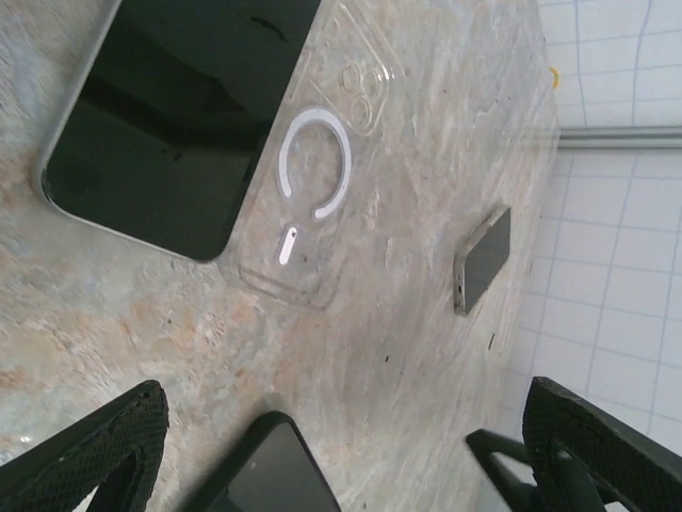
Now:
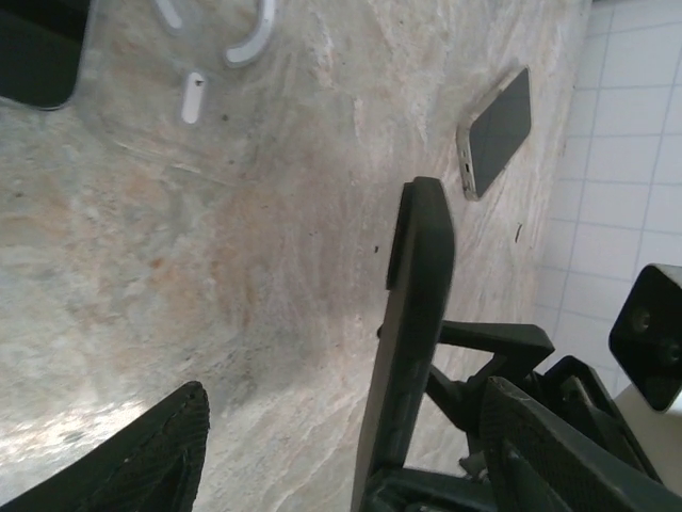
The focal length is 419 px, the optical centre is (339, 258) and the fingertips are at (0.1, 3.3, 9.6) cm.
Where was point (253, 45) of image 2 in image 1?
[332, 204]
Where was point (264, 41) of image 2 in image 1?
[339, 201]
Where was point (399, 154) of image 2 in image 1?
[412, 279]
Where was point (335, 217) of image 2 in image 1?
[362, 332]
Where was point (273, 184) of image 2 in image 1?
[325, 307]
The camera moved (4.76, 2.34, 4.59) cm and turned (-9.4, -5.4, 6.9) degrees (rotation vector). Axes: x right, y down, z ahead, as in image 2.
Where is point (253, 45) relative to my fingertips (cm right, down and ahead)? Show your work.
In image 1: (332, 204)
Lens distortion: small
With the camera's turn undone = (332, 204) rotated by (9.4, 5.4, -6.9) degrees = (361, 131)
Parallax in x = 361 - 253 = 108 px
Pixels from centre = 361 - 339 = 22 px
Depth = (focal length * move right - pixels from centre * move ahead) / parallax = (419 * 4.76 - 22 * 4.59) / 108 = (1994.44 - 100.98) / 108 = 1893.46 / 108 = 17.5 cm
Right of the camera = (x - centre x) * depth / focal length = (253 - 339) * 17.5 / 419 = -3.6 cm
Down from the camera = (y - centre y) * depth / focal length = (45 - 258) * 17.5 / 419 = -8.9 cm
From the fingertips = (right, down, depth) - fingertips = (-3.6, -8.9, 17.5) - (0.1, 3.3, 9.6) = (-3.7, -12.2, 7.9) cm
Is that point where the fingertips would close? no
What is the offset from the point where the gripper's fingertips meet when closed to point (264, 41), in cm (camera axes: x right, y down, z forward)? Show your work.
In image 1: (339, 201)
Lens distortion: small
With the camera's turn undone = (339, 201) rotated by (9.4, 5.4, -6.9) degrees = (368, 126)
Parallax in x = 368 - 264 = 104 px
Pixels from centre = 368 - 339 = 29 px
Depth = (focal length * move right - pixels from centre * move ahead) / parallax = (419 * 4.76 - 29 * 4.59) / 104 = (1994.44 - 133.11) / 104 = 1861.33 / 104 = 17.9 cm
Right of the camera = (x - centre x) * depth / focal length = (264 - 339) * 17.9 / 419 = -3.2 cm
Down from the camera = (y - centre y) * depth / focal length = (41 - 258) * 17.9 / 419 = -9.3 cm
From the fingertips = (right, down, depth) - fingertips = (-3.2, -9.3, 17.9) - (0.1, 3.3, 9.6) = (-3.3, -12.6, 8.3) cm
Is that point where the fingertips would close? no
